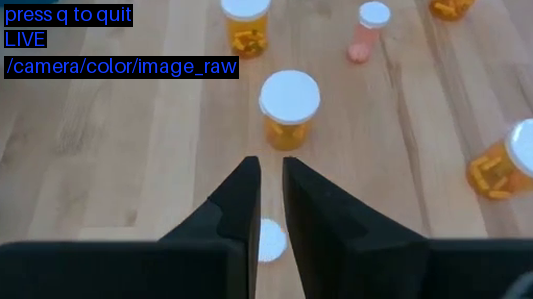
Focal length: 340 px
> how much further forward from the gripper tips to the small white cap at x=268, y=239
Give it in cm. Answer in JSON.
{"estimate_cm": 7.6}
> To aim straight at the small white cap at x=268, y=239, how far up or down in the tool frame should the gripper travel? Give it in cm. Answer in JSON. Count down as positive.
{"down_cm": 9.0}
